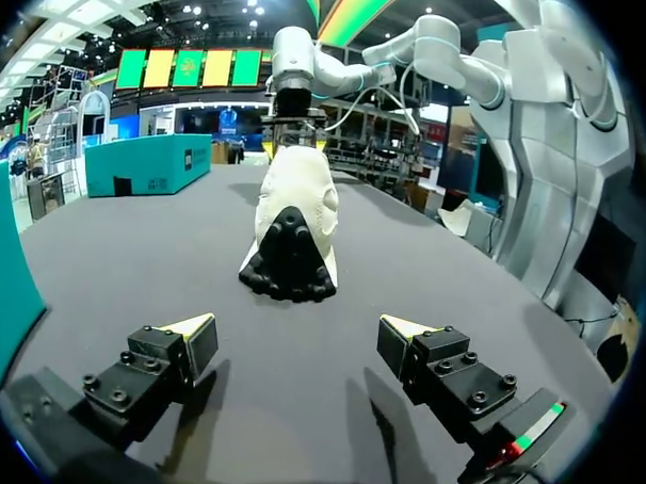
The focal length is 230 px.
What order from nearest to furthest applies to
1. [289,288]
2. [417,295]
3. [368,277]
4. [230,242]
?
[289,288], [417,295], [368,277], [230,242]

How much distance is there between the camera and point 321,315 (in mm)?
178

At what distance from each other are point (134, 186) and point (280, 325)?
0.504m

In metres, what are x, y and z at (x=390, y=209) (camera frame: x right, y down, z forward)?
(0.168, -0.080, 0.539)

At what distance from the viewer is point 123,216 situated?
283mm

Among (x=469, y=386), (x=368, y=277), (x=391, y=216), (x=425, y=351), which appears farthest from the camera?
(x=391, y=216)

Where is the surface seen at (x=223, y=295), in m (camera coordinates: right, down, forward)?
(-0.085, 0.047, 0.177)

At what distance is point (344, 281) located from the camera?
0.228m

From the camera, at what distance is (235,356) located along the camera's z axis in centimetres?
12.5

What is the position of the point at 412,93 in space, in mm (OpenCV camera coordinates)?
(1151, -1841, 2218)

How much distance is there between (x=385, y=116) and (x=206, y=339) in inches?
112.77

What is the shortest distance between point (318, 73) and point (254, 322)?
1.813 ft

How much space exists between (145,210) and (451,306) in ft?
1.636

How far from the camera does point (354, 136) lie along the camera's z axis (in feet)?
8.226

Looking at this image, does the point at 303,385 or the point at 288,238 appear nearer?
the point at 303,385

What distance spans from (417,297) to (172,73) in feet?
22.067

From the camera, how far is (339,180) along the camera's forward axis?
2.735ft

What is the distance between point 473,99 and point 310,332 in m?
0.778

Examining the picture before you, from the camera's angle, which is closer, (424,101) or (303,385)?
(303,385)

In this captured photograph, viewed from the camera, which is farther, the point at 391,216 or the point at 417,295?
the point at 391,216

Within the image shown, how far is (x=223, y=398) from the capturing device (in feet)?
0.313

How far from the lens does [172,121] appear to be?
4.510 metres

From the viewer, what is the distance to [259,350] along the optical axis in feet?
0.443
